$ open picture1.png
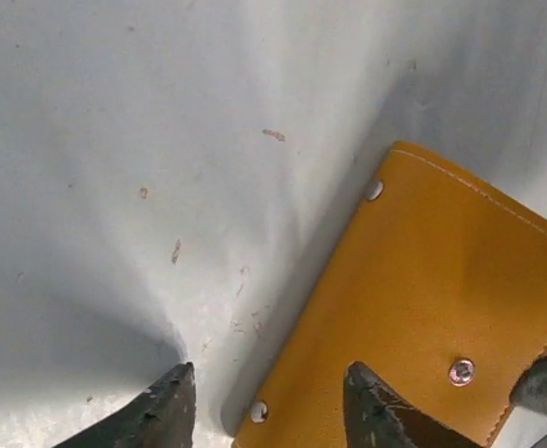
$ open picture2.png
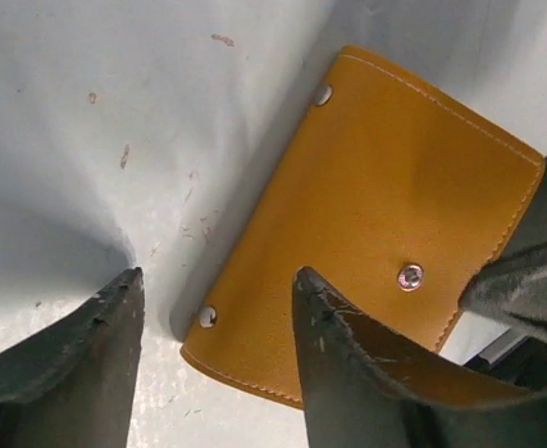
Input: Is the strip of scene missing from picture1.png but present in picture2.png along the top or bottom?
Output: Bottom
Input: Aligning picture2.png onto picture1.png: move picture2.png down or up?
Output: Down
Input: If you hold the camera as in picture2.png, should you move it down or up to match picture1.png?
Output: Up
